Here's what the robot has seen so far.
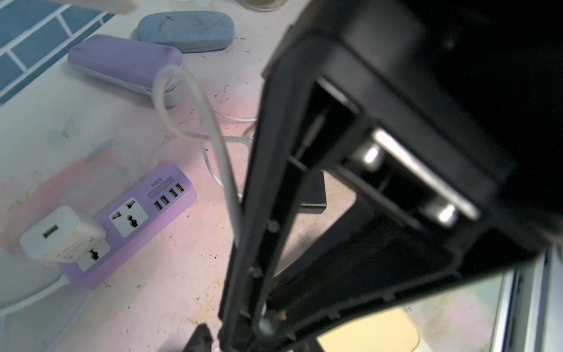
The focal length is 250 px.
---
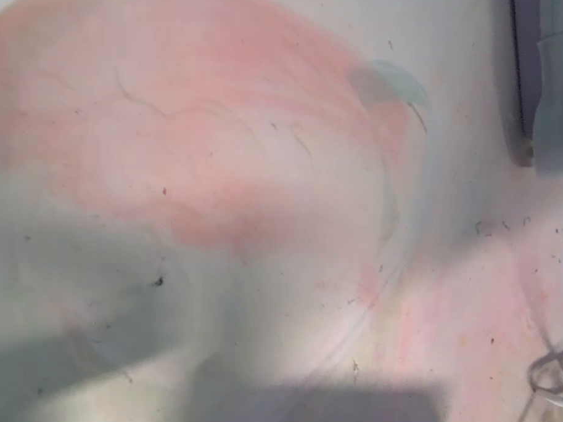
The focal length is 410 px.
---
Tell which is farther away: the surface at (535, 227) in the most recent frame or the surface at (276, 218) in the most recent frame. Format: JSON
{"value": "surface at (535, 227) in the most recent frame"}
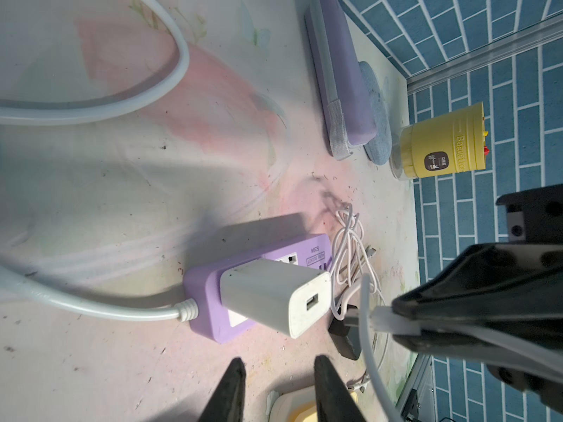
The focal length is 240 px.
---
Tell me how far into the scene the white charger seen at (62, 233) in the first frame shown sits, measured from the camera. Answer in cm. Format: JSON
{"value_cm": 19.4}
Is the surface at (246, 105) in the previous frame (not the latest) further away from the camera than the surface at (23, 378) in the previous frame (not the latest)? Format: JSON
{"value": true}
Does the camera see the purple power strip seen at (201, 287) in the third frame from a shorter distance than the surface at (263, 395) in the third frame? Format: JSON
{"value": true}
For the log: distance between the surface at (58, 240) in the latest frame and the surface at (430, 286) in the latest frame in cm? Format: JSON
{"value_cm": 20.0}
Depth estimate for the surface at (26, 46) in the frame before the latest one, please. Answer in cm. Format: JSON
{"value_cm": 9.0}
